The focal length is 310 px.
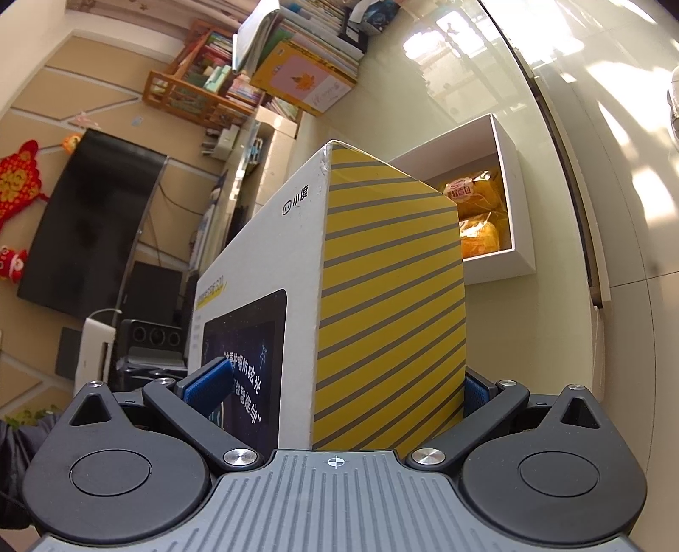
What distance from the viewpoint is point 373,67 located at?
2.167ft

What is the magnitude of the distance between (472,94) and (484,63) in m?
0.076

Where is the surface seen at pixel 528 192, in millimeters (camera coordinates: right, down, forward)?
(219, -114, 301)

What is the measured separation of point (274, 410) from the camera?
0.093 metres

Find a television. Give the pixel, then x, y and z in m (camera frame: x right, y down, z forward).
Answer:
(89, 220), at (-1.297, -0.380, 1.276)

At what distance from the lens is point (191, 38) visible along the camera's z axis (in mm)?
1698

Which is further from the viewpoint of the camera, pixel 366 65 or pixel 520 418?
pixel 366 65

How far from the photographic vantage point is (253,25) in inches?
23.28

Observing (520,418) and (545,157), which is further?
(545,157)

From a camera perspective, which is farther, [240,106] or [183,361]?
[240,106]

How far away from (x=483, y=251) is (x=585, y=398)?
24.3 centimetres

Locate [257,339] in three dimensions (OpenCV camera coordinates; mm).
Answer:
(-29, 17, 113)

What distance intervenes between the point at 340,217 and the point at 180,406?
0.231ft

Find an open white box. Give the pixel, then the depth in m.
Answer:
(508, 258), 0.256 m

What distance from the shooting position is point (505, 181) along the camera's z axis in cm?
25.6

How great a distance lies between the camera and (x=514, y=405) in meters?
0.074

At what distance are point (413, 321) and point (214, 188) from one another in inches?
75.07

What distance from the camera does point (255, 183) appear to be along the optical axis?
167.1 cm

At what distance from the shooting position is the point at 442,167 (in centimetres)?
39.0
